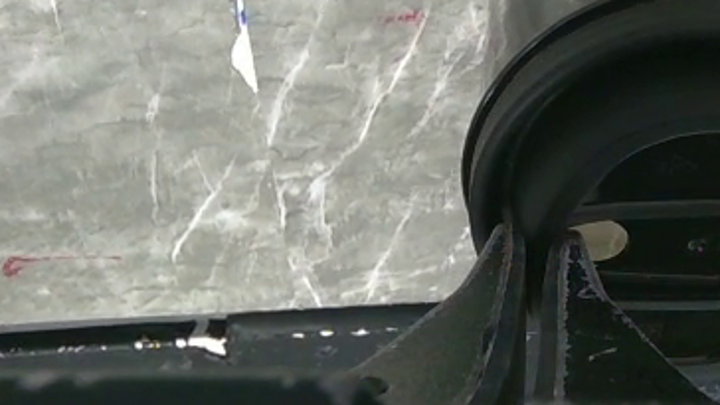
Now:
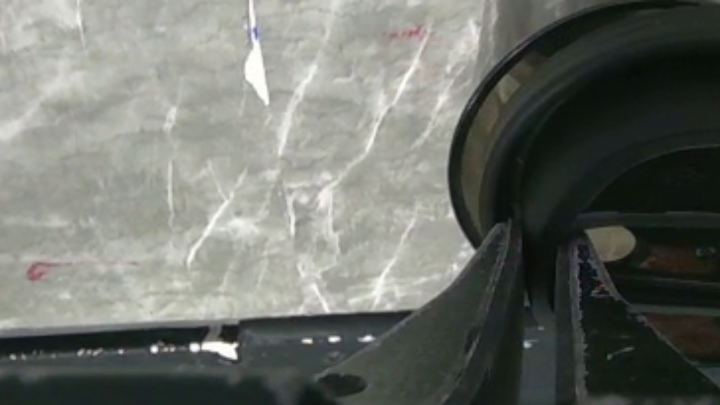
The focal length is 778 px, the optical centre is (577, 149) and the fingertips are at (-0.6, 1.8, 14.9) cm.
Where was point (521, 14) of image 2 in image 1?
[533, 0]
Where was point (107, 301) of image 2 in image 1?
[88, 296]
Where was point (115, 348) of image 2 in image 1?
[98, 345]
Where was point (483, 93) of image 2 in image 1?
[501, 83]
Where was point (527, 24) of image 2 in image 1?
[540, 10]
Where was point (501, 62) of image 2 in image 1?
[521, 50]
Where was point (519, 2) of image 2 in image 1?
out of view
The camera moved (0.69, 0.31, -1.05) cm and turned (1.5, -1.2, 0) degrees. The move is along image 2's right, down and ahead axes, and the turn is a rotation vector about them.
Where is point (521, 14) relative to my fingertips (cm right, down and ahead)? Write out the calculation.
Same point in image 1: (533, 0)
Lens distortion: small
With the camera's turn undone = (533, 0) rotated by (-1.5, 1.2, 0) degrees = (549, 21)
Shift in x = 549 - 521 = 28 px
Pixels from centre = 549 - 577 = -28 px
Depth = (focal length * move right - pixels from centre * move ahead) / shift = (778 * 0.69 - (-28) * (-1.05)) / 28 = (536.82 - 29.4) / 28 = 507.42 / 28 = 18.1 cm
Right of the camera = (x - centre x) * depth / focal length = (521 - 577) * 18.1 / 778 = -1.3 cm
Down from the camera = (y - centre y) * depth / focal length = (14 - 149) * 18.1 / 778 = -3.1 cm
Offset = (right, down, depth) - fingertips = (-1.3, -3.1, 18.1) - (-0.6, 1.8, 14.9) = (-0.7, -4.9, 3.2) cm
Would closing now pinch that exact spot? no
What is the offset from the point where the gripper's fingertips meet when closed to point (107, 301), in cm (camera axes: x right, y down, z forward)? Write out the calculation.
Same point in image 1: (88, 296)
Lens distortion: small
With the camera's turn undone = (88, 296) rotated by (-1.5, 1.2, 0) degrees = (108, 315)
Shift in y = 315 - 301 = 14 px
Pixels from centre = 315 - 149 = 166 px
Depth = (focal length * move down - pixels from centre * move ahead) / shift = (778 * 0.31 - 166 * (-1.05)) / 14 = (241.18 - (-174.3)) / 14 = 415.48 / 14 = 29.7 cm
Right of the camera: about -18.2 cm
Down from the camera: about 5.9 cm
Offset = (right, down, depth) - fingertips = (-18.2, 5.9, 29.7) - (-0.6, 1.8, 14.9) = (-17.6, 4.1, 14.8) cm
Would closing now pinch that exact spot? no
